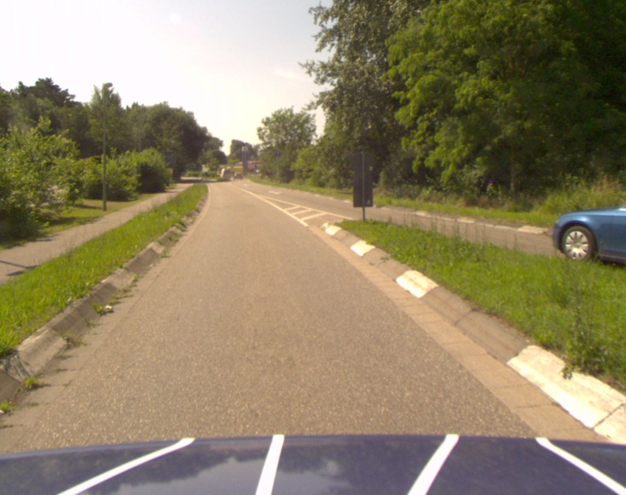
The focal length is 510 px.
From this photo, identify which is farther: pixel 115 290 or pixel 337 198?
pixel 337 198

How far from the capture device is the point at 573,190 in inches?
681

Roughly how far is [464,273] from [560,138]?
18.5 m

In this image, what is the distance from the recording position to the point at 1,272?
9523mm

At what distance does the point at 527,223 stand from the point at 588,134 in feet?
20.3

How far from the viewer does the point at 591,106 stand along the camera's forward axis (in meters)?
19.3

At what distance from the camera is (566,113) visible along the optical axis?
19594mm

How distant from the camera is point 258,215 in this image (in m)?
19.0

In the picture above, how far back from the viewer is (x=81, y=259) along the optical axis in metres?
9.67

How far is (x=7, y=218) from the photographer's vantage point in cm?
1392

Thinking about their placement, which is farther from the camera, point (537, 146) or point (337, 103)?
point (337, 103)

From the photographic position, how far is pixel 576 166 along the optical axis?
63.2ft

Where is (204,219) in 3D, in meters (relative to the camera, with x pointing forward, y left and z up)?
(18.09, 3.97, 1.04)

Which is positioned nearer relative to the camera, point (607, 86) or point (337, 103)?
point (607, 86)

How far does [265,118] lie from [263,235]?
56202mm

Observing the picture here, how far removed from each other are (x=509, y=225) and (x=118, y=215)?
1590cm

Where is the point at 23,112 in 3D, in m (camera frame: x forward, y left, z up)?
(73.85, 44.58, 20.59)

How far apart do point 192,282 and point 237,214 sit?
11.8 metres

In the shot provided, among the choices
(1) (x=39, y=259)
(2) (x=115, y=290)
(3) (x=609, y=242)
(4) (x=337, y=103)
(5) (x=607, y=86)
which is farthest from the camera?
(4) (x=337, y=103)

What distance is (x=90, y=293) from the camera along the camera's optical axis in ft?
21.7

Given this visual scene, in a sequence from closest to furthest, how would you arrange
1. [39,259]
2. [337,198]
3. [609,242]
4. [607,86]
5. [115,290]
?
[115,290], [609,242], [39,259], [607,86], [337,198]

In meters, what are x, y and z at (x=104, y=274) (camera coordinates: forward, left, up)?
(7.70, 3.19, -0.39)

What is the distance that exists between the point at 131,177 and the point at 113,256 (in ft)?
107
